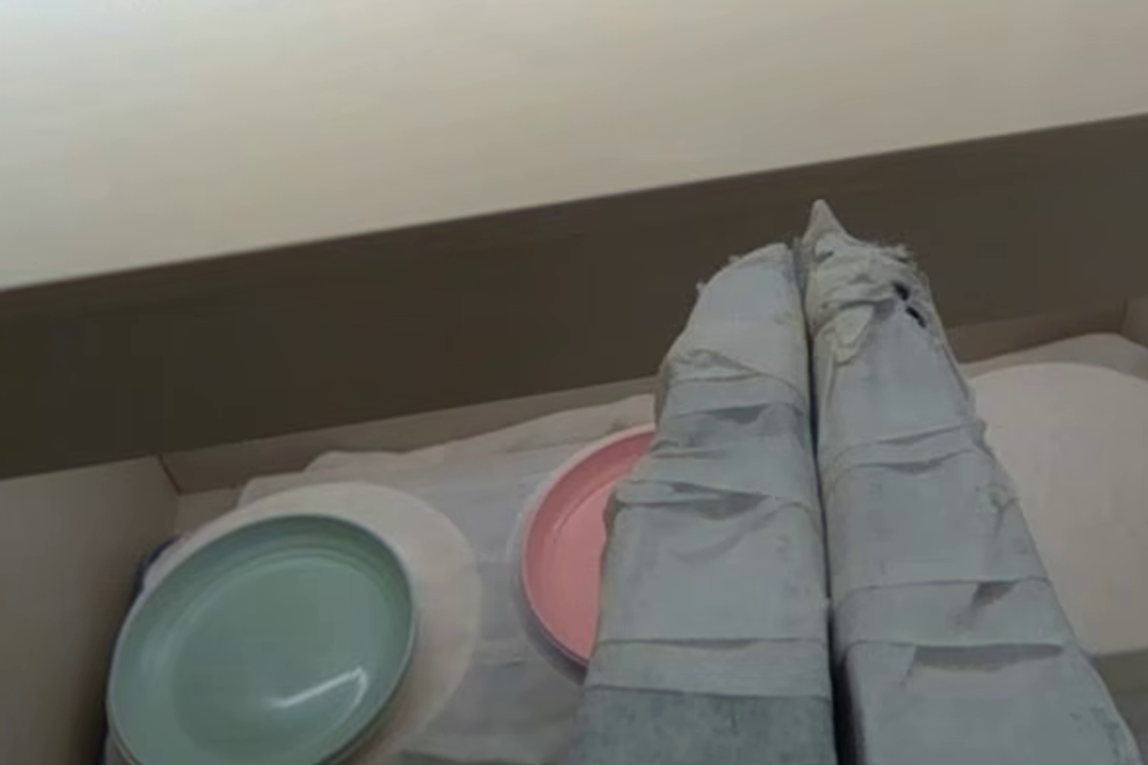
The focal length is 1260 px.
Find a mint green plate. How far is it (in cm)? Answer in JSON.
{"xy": [264, 650], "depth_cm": 78.6}
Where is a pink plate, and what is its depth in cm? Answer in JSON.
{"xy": [568, 513], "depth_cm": 83.8}
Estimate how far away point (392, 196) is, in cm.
44.3
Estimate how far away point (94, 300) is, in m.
0.433
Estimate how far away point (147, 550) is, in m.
0.899
